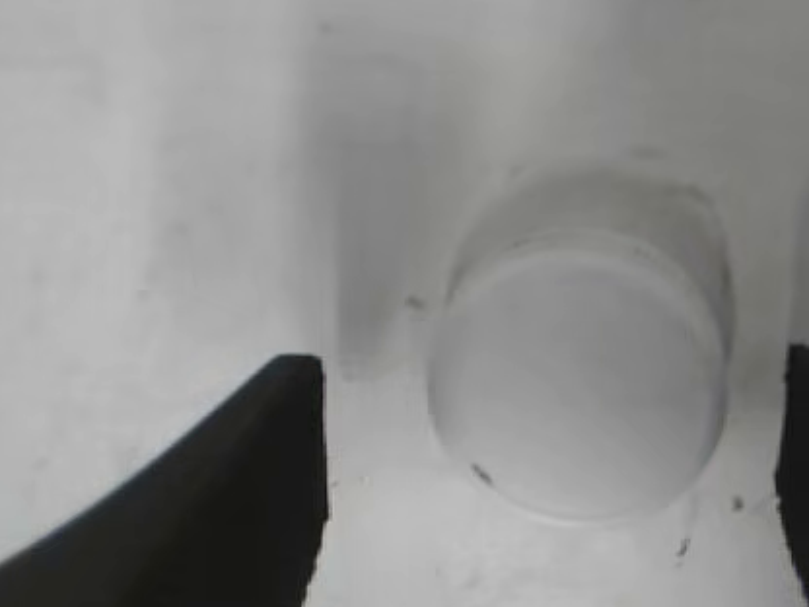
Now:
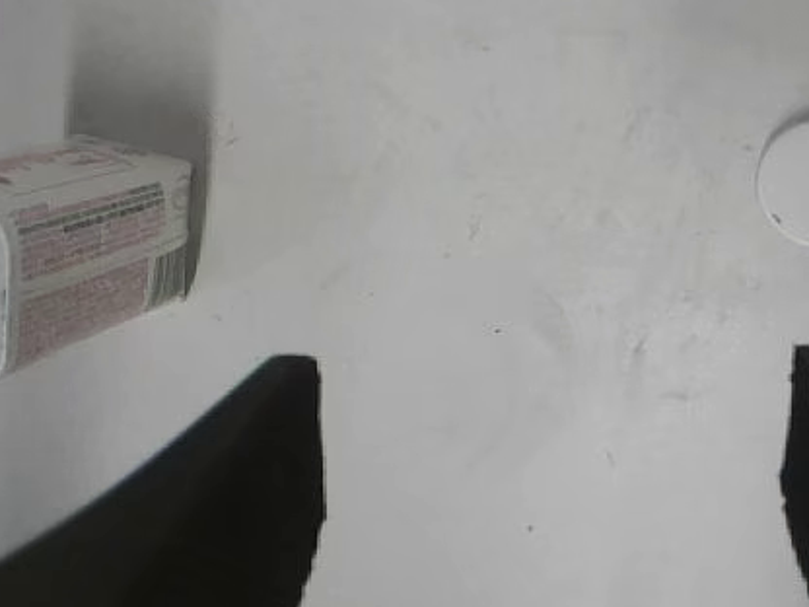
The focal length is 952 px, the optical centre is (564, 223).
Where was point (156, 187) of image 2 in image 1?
out of view
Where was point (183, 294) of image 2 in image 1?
out of view
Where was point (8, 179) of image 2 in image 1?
out of view
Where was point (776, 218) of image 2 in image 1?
[482, 468]
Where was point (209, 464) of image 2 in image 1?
on the gripper
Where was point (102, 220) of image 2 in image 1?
out of view
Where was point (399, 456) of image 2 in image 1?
out of view
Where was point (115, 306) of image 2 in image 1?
out of view
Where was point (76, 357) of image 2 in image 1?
out of view
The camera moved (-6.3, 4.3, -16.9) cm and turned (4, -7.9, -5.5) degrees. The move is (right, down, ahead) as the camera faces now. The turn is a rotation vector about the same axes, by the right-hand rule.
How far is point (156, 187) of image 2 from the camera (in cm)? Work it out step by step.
In image 1: out of view, so can't triangulate
Depth by eye ≈ 33.1 cm
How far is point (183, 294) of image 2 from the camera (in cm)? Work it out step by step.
In image 1: out of view, so can't triangulate
Depth by eye ≈ 36.6 cm
